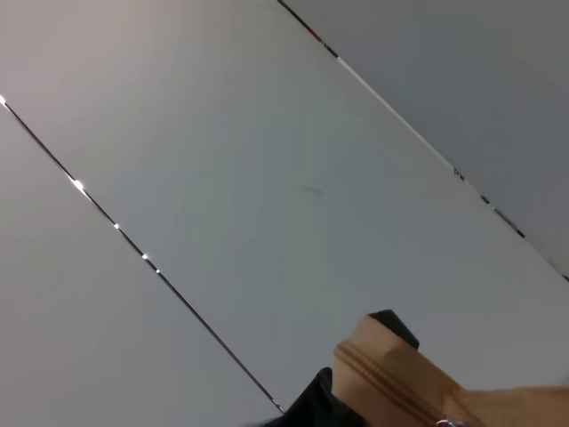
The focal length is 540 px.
- the spot at (245, 235) camera distance: 29.7 inches
- the spot at (238, 255) depth estimate: 29.5 inches
- depth at the spot at (254, 319): 28.9 inches
